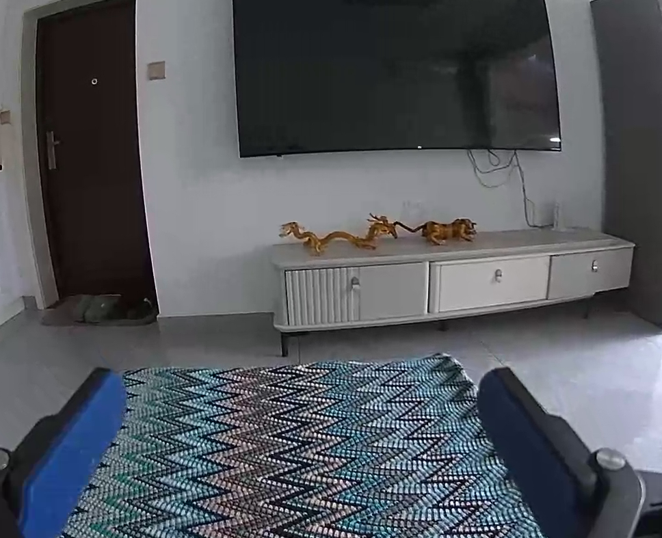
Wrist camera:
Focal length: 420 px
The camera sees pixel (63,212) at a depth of 233.2 centimeters.
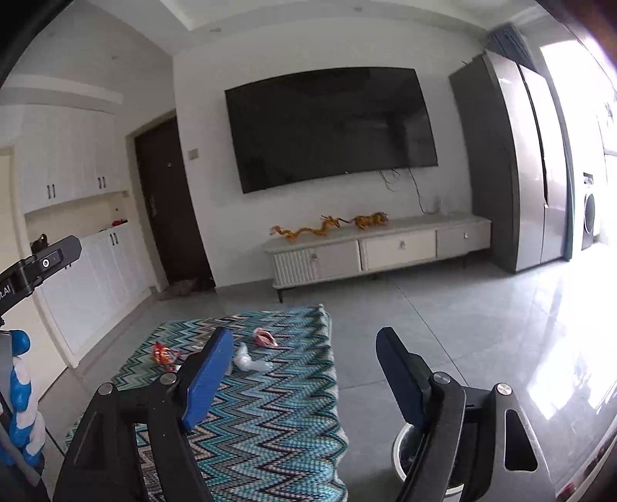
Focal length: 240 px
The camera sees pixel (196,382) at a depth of 7.8 centimeters.
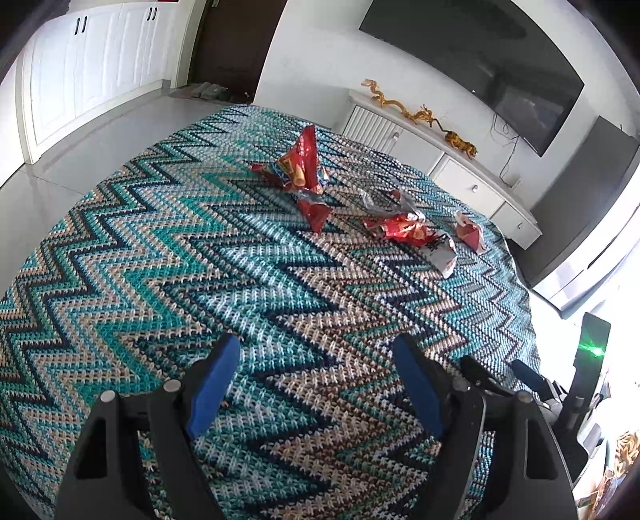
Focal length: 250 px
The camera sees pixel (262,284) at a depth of 16.6 centimeters.
